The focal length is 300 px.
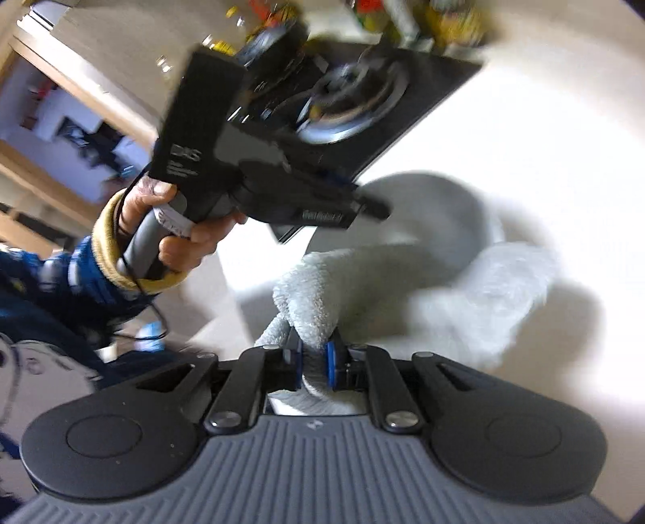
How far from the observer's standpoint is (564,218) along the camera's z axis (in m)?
0.211

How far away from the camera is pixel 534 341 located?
0.633 ft

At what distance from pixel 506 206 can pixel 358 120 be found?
257 millimetres

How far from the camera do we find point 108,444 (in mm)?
40

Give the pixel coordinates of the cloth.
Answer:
(423, 298)

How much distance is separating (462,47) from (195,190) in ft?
1.534

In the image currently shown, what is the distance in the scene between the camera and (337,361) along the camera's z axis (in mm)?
99

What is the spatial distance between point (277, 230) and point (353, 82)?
26.2 centimetres

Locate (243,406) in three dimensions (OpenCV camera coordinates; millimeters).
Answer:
(-17, 32, 61)

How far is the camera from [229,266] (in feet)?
1.476

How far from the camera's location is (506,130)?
0.281 meters

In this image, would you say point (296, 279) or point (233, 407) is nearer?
point (233, 407)

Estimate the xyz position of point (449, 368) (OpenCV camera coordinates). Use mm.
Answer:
(38, 30, 78)

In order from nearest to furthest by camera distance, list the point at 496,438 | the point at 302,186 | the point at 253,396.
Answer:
the point at 496,438 → the point at 253,396 → the point at 302,186

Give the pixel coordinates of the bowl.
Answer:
(435, 210)

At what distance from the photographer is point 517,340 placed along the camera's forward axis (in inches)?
7.94

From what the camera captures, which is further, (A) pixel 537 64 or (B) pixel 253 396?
(A) pixel 537 64

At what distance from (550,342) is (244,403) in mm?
239

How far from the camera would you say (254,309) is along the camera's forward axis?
1.242 feet
